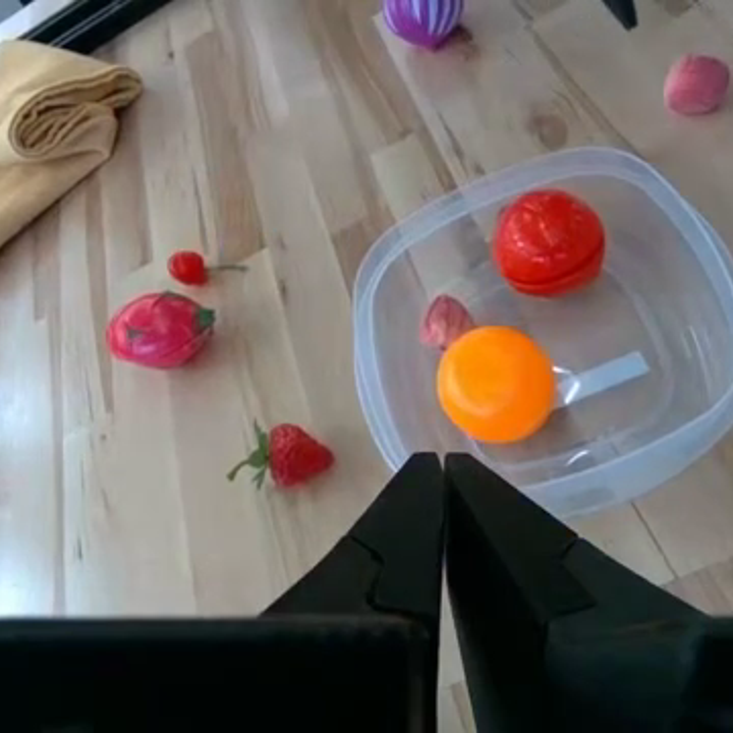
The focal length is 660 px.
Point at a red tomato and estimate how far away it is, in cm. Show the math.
Pixel: (546, 227)
Endpoints: (495, 243), (603, 243)
Size in pixels = 603 - 495 = 108 px
Physical size ≈ 5.1 cm
Distance from the camera = focal length * physical size / size in pixels = 660 * 5.1 / 108 = 31.2 cm
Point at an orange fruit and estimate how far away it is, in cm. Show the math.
Pixel: (497, 369)
Endpoints: (438, 383), (554, 383)
Size in pixels = 554 - 438 = 116 px
Physical size ≈ 5.1 cm
Distance from the camera = focal length * physical size / size in pixels = 660 * 5.1 / 116 = 29.0 cm
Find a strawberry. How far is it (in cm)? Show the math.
Pixel: (290, 455)
Endpoints: (280, 424), (280, 485)
Size in pixels = 485 - 424 = 61 px
Physical size ≈ 3.2 cm
Distance from the camera = focal length * physical size / size in pixels = 660 * 3.2 / 61 = 34.6 cm
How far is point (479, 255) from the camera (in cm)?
37.2
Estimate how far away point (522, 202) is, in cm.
32.2
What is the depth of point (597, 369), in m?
0.317
